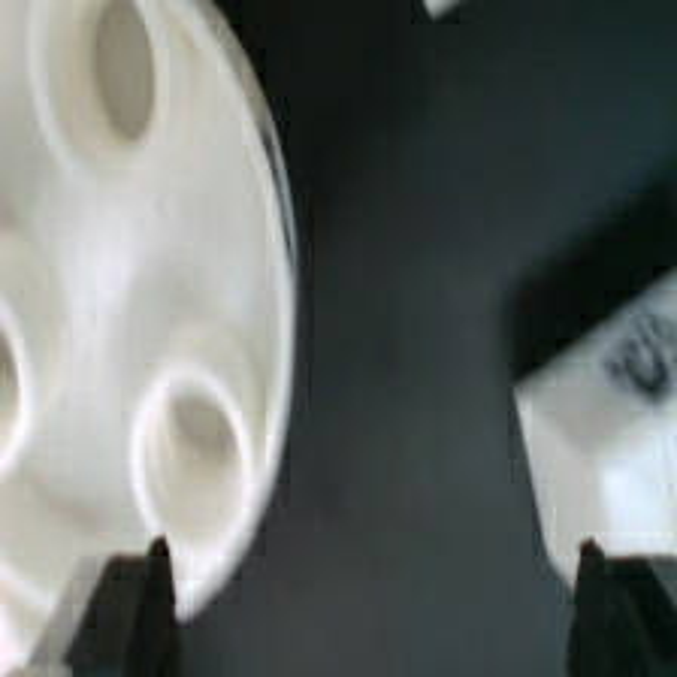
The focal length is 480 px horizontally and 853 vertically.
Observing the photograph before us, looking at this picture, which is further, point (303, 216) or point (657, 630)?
point (303, 216)

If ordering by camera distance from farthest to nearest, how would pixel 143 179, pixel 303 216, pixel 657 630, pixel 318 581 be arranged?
1. pixel 318 581
2. pixel 303 216
3. pixel 143 179
4. pixel 657 630

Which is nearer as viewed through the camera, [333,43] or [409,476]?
[333,43]

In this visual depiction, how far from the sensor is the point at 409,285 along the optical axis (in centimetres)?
15.3

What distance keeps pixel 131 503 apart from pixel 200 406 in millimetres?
27

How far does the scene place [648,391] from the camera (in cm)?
13.2

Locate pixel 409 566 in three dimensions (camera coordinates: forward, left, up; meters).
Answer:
(0.170, -0.024, -0.047)

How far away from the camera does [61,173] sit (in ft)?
0.434

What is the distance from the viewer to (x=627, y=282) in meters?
0.156

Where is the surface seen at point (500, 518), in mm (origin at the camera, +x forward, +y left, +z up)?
(169, -55, -37)

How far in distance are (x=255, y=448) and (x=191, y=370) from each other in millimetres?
20

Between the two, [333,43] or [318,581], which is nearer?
[333,43]

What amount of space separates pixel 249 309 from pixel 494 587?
4.12 inches

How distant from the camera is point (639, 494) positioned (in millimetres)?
130

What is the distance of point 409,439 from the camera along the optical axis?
16.2 centimetres

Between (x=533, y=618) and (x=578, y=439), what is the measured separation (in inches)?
2.35

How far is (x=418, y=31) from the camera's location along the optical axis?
0.460ft

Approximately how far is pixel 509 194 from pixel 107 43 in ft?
0.395

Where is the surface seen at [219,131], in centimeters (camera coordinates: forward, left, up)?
(13.2, 3.4, 3.1)

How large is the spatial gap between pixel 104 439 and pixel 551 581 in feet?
0.507

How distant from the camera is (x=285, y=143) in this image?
0.473 ft

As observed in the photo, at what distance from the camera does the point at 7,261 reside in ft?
0.417

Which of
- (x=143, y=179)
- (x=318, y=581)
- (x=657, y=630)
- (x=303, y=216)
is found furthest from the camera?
(x=318, y=581)
